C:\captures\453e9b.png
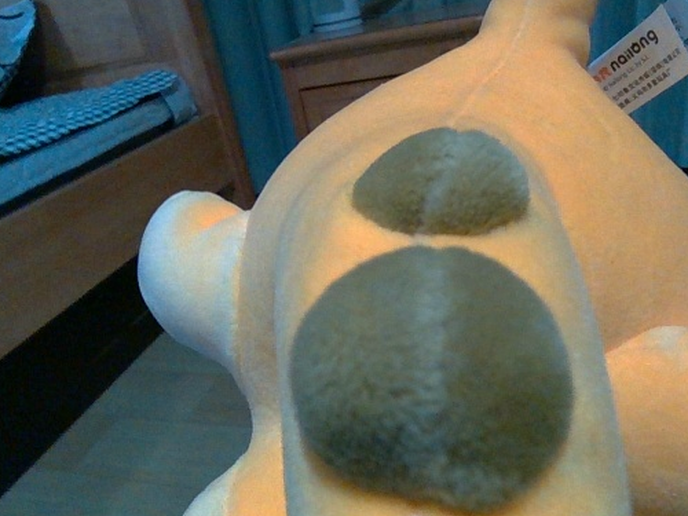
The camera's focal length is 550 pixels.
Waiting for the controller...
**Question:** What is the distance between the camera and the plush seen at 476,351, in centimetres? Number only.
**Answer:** 6.3

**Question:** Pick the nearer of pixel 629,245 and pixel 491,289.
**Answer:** pixel 491,289

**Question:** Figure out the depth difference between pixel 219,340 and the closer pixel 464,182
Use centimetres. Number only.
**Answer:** 7.1

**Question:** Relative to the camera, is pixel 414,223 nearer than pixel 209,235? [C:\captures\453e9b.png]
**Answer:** Yes.

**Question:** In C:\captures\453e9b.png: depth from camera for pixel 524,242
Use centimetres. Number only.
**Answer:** 7.0

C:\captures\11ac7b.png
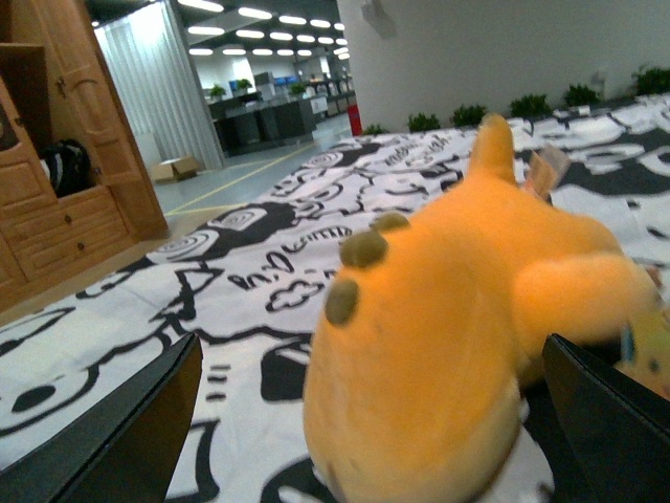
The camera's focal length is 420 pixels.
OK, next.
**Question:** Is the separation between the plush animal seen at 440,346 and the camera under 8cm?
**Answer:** No.

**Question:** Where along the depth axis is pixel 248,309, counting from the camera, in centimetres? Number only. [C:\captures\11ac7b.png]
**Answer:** 43.4

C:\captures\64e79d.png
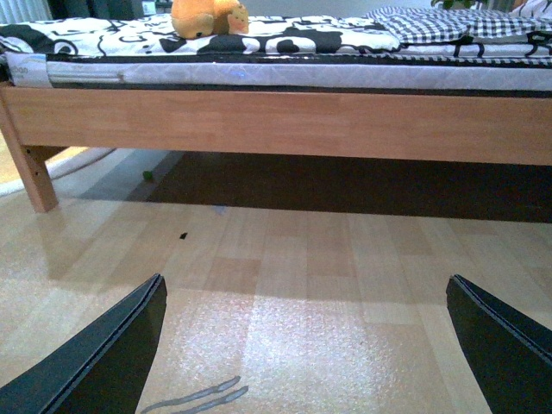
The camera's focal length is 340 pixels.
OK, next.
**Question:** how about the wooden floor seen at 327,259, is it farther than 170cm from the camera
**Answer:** No.

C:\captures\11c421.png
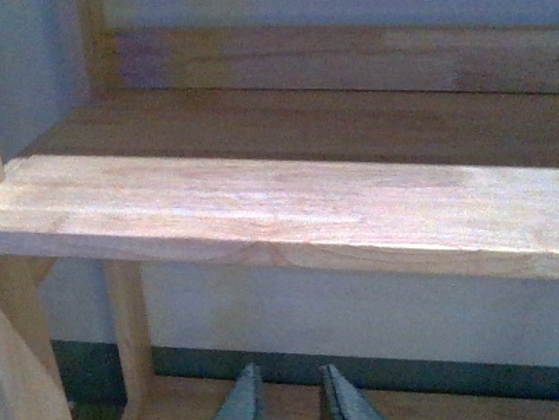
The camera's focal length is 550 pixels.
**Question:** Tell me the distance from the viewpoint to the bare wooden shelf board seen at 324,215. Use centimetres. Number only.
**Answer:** 31.8

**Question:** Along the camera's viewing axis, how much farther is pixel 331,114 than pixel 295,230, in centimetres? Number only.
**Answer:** 18.3

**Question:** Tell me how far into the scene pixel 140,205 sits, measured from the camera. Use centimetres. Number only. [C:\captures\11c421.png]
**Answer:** 32.8

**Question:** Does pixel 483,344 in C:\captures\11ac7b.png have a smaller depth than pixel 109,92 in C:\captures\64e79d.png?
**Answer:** Yes.

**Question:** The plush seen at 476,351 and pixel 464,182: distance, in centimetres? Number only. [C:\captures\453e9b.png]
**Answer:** 2.1

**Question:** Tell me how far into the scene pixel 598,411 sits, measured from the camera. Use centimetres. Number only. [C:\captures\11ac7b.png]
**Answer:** 8.3

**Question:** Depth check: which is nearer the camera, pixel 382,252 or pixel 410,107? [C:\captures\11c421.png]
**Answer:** pixel 382,252

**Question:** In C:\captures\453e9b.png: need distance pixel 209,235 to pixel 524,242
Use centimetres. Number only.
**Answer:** 9.4

